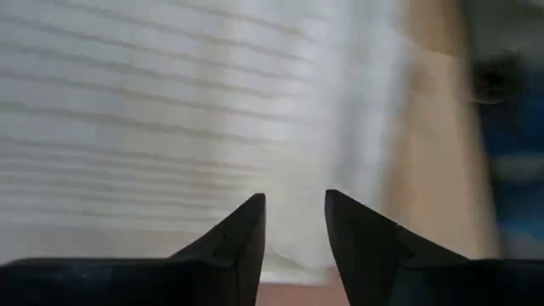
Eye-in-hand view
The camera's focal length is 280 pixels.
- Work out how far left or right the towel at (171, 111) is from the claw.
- 0.090 m left.
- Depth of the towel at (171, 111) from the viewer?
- 0.212 m.
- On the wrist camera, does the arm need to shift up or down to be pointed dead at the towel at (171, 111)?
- Up.
